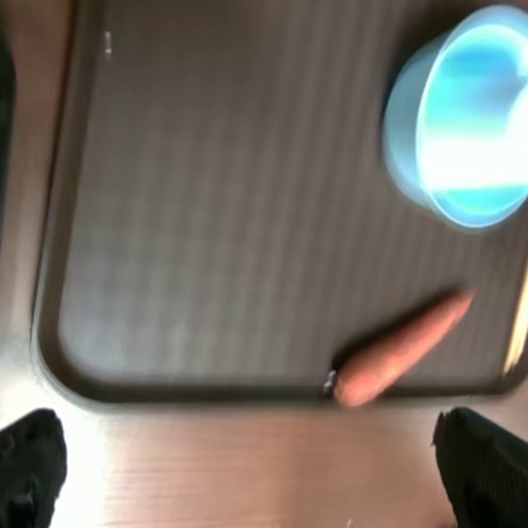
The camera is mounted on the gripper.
If the camera were rotated 180 degrees about its viewing axis, would the carrot appear to the left of the gripper?
Answer:
yes
To bring the carrot and the gripper together by moving only the gripper, which way should it go in the camera view: left or right?
Answer:
right
